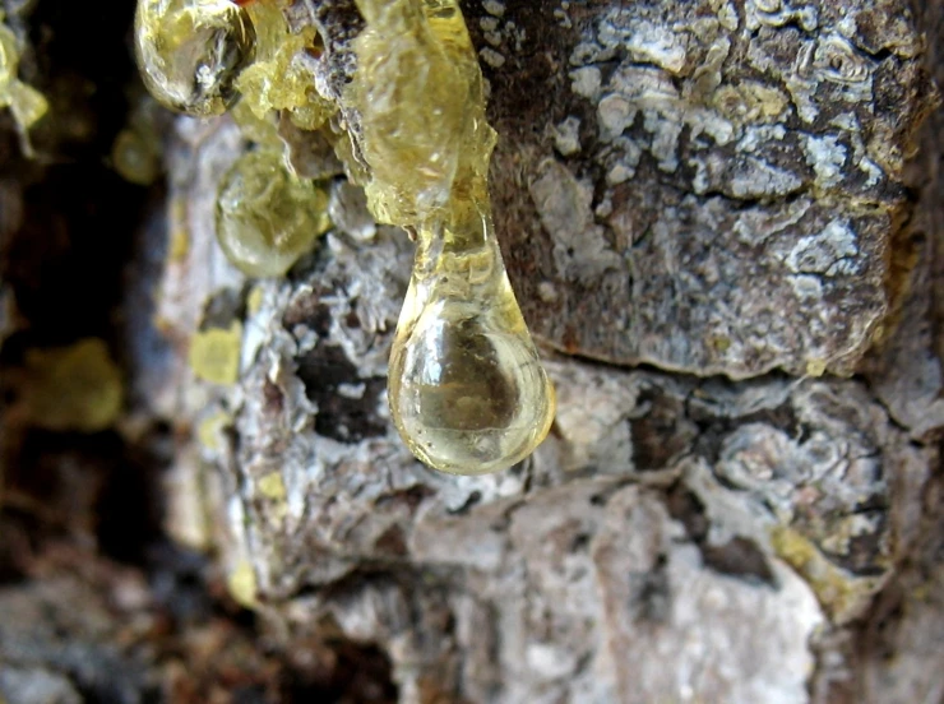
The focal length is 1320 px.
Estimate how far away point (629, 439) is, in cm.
9.6
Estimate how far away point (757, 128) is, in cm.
8.7
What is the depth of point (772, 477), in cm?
9.4
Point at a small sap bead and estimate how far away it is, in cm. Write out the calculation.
Location: (466, 364)
Edge pixels: (450, 239), (481, 473)
Size in the image = sqrt((481 - 450)**2 + (473 - 239)**2) = 236 px
Real size ~ 1.4 cm
Depth = focal length * real size / size in the image = 1320 * 1.4 / 236 = 7.8 cm
